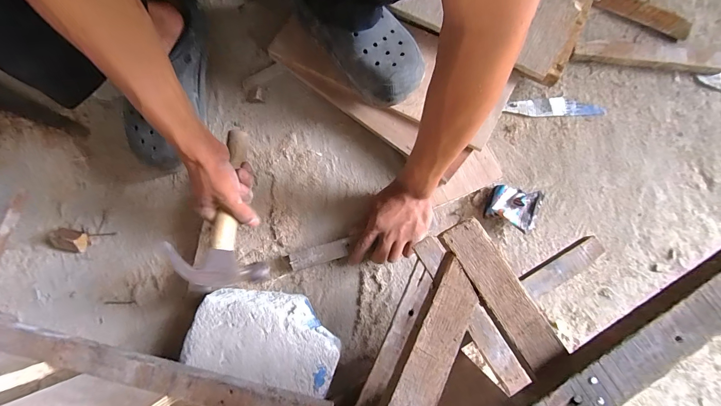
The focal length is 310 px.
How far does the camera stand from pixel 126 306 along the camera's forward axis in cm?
49.3

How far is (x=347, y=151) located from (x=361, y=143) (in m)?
0.028

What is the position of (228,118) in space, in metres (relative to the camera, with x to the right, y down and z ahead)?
(-0.233, -0.150, 0.555)

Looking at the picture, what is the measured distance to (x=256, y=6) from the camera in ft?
1.916

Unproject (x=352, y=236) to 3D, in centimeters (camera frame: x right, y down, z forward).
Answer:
(-1.2, 5.1, 48.4)

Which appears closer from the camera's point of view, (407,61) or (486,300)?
(486,300)

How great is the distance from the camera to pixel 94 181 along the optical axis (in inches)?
21.05

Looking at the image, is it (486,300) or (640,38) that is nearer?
(486,300)

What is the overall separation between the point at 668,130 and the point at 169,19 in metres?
0.806

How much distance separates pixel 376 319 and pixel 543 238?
295mm

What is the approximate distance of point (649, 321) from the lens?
0.207 m

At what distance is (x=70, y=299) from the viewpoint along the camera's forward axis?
500mm

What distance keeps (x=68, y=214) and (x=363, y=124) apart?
20.22 inches

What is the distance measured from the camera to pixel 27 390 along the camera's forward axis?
0.471 meters

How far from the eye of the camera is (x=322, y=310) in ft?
1.600

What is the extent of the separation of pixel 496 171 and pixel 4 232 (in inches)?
30.12

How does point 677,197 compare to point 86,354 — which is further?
point 677,197

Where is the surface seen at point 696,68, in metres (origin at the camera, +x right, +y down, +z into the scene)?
(0.563, -0.225, 0.527)

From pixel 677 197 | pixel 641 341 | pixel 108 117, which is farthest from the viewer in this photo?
pixel 108 117

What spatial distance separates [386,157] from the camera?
1.734ft

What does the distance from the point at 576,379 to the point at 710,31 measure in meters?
0.703

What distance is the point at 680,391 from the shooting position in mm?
457

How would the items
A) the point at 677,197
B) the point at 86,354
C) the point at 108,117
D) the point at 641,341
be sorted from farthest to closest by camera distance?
the point at 108,117 > the point at 677,197 > the point at 86,354 > the point at 641,341
